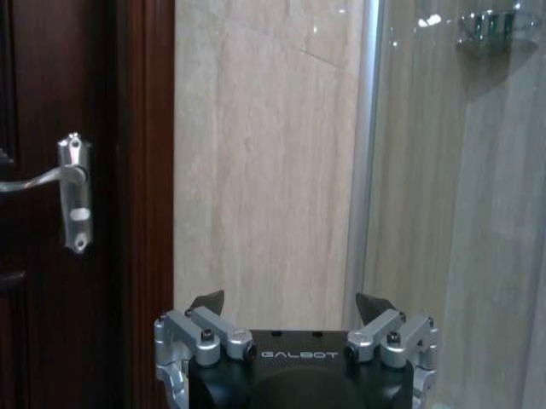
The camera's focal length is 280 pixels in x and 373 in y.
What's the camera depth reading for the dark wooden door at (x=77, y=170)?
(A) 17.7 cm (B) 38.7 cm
(B) 38.7 cm
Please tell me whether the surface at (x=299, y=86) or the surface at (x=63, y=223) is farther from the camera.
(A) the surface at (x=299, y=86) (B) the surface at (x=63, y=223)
(A) the surface at (x=299, y=86)
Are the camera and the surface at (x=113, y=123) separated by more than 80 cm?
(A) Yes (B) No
(B) No
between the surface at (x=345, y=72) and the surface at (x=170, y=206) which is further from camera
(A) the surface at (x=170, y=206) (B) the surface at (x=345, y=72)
(B) the surface at (x=345, y=72)
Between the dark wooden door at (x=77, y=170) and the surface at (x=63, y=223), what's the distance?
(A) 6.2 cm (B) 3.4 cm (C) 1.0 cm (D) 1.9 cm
(A) 6.2 cm
